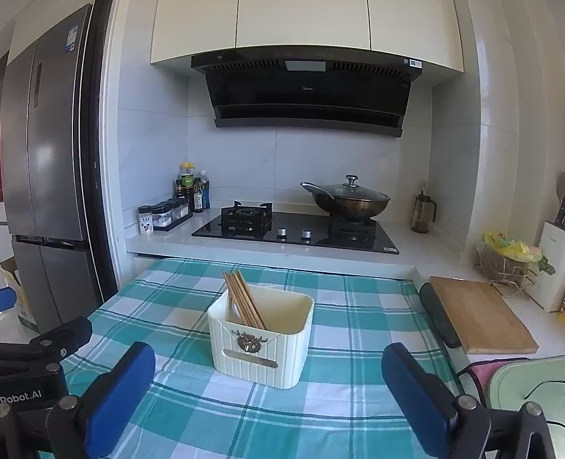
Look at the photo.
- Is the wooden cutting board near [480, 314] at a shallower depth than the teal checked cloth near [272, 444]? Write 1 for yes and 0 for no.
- 0
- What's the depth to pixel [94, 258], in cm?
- 90.5 cm.
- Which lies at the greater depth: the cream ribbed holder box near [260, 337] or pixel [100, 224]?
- Pixel [100, 224].
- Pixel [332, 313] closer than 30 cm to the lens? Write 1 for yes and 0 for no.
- 0
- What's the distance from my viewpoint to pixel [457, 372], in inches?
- 15.2 in.
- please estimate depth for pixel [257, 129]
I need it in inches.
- 52.2 in.
